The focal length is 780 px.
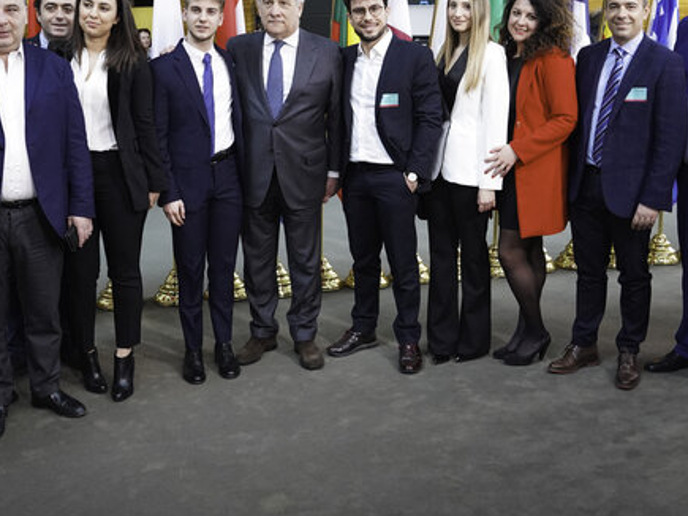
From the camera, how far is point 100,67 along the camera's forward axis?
2.90m

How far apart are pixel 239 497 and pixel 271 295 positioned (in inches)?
51.1

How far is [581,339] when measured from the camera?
3408mm

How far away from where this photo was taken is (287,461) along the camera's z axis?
2581mm

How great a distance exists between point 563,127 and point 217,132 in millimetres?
1396

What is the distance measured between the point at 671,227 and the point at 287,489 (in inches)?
203

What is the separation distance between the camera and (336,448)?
267 cm

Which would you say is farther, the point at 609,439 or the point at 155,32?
the point at 155,32

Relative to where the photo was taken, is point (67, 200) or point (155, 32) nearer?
point (67, 200)

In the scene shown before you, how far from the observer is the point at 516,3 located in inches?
123

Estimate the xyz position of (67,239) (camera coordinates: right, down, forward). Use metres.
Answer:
(-1.00, -0.07, 2.82)

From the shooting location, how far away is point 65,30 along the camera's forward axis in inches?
120

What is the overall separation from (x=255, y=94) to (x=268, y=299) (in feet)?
3.05

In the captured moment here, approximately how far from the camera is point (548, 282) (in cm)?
479

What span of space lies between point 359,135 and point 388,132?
0.49 ft

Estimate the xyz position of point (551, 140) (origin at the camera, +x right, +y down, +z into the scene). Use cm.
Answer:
(83, -48, 312)

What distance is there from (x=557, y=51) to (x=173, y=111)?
1552mm

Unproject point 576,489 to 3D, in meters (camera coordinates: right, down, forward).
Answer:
(0.69, 0.69, 2.39)

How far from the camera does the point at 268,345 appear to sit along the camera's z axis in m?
3.60

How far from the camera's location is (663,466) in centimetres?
254

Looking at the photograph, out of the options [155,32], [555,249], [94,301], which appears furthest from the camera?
[555,249]

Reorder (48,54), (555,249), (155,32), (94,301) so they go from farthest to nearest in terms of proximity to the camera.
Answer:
1. (555,249)
2. (155,32)
3. (94,301)
4. (48,54)

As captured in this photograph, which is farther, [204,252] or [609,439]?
[204,252]
